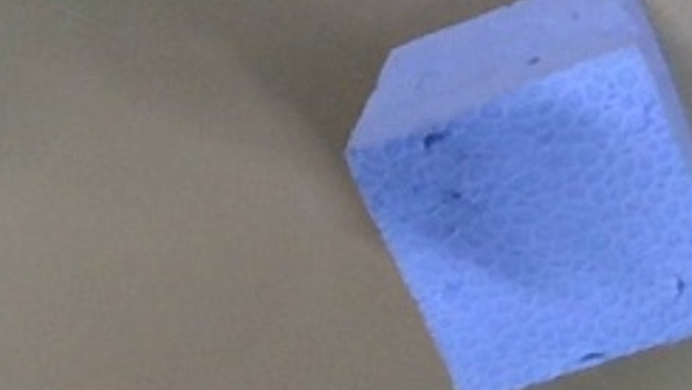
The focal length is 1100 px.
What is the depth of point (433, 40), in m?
0.250
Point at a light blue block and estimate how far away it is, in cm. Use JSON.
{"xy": [529, 173], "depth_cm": 20.0}
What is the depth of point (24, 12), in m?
0.263
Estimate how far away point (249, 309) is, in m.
0.287
